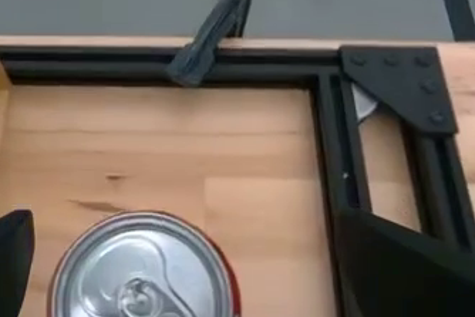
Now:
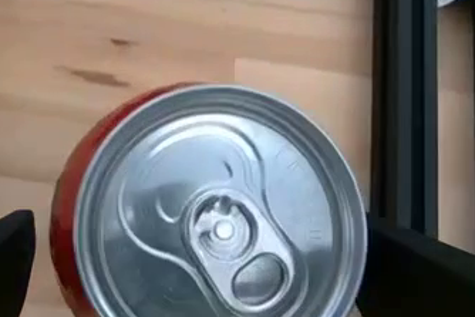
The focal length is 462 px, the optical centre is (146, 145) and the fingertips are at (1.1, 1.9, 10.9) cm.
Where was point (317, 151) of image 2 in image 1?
[202, 245]
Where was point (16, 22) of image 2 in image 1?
[41, 171]
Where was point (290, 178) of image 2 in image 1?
[182, 264]
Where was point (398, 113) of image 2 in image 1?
[341, 205]
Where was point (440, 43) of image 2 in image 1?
[368, 146]
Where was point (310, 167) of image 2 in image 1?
[195, 256]
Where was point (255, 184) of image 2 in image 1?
[159, 270]
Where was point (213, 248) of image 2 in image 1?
[137, 312]
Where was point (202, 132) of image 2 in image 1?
[126, 243]
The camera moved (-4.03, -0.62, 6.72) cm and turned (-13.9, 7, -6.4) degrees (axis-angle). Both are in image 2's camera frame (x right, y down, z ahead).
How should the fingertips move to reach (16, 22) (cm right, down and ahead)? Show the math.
Same point in image 1: (41, 171)
Lens distortion: small
Corrected for the turn = (41, 171) rotated by (13.9, -7, 6.4) degrees = (-19, 41)
Disparity in x = -19 - 16 = -35 px
Pixels from centre = -19 - 146 = -165 px
Depth = (focal length · move right - pixels from centre · move ahead) / disparity = (462 · (-4.03) - (-165) · 6.72) / (-35) = (-1861.86 - (-1108.8)) / (-35) = -753.06 / (-35) = 21.5 cm
Right of the camera = (x - centre x) · depth / focal length = (16 - 146) · 21.5 / 462 = -6.0 cm
Down from the camera = (y - centre y) · depth / focal length = (22 - 145) · 21.5 / 462 = -5.7 cm
From the fingertips = (right, down, depth) - fingertips = (-6.0, -5.7, 21.5) - (1.1, 1.9, 10.9) = (-7.1, -7.6, 10.6) cm
Between the fingers? no
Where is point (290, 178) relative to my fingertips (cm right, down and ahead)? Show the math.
Same point in image 1: (182, 264)
Lens distortion: small
Corrected for the turn = (182, 264) rotated by (13.9, -7, 6.4) degrees = (118, 149)
Disparity in x = 118 - 290 = -172 px
Pixels from centre = 118 - 146 = -28 px
Depth = (focal length · move right - pixels from centre · move ahead) / disparity = (462 · (-4.03) - (-28) · 6.72) / (-172) = (-1861.86 - (-188.16)) / (-172) = -1673.7 / (-172) = 9.7 cm
Right of the camera = (x - centre x) · depth / focal length = (290 - 146) · 9.7 / 462 = 3.0 cm
Down from the camera = (y - centre y) · depth / focal length = (178 - 145) · 9.7 / 462 = 0.7 cm
From the fingertips = (right, down, depth) - fingertips = (3.0, 0.7, 9.7) - (1.1, 1.9, 10.9) = (1.9, -1.2, -1.2) cm
Between the fingers? maybe
